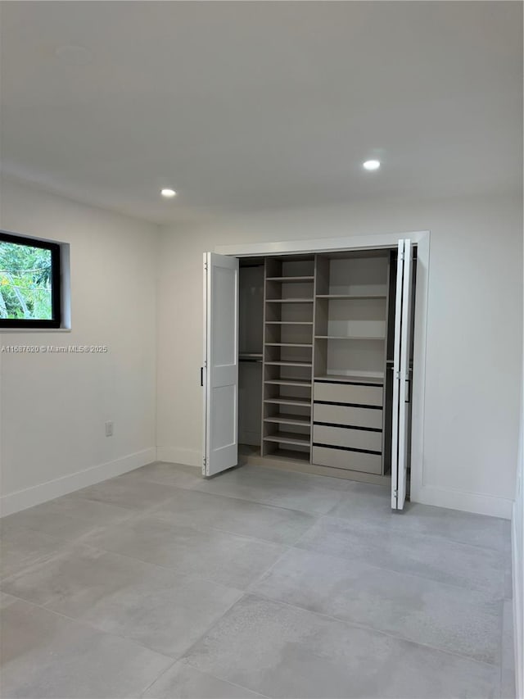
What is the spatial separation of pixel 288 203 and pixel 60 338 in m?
2.25

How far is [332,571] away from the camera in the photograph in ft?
9.70

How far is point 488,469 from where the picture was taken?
3891 mm

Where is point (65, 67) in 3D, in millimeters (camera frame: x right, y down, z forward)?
(-804, -1155, 2037)

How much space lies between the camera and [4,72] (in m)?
2.09

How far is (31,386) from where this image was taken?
3918mm

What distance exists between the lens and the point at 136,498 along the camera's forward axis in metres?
4.14

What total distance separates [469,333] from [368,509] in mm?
1610

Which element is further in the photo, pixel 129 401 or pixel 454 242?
pixel 129 401

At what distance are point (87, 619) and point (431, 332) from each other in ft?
10.3

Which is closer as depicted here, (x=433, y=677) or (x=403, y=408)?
(x=433, y=677)

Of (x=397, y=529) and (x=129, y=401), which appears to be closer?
(x=397, y=529)

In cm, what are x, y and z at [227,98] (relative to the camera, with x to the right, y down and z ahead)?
(-16, -116, 229)

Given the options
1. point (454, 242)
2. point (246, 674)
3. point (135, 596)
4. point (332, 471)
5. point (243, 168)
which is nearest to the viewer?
point (246, 674)

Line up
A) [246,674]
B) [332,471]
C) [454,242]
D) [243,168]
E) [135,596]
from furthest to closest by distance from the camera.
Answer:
[332,471] > [454,242] > [243,168] > [135,596] > [246,674]

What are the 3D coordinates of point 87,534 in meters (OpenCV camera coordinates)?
(-1.20, 1.27, 3.41)

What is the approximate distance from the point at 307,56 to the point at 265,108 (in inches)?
19.6

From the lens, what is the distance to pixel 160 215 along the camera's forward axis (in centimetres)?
482

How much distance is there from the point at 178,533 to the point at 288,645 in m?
1.39

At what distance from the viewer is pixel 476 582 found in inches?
113

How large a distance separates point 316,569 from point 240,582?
0.48 metres

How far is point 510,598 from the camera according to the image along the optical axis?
269 centimetres

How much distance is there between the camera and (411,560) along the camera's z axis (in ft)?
10.2
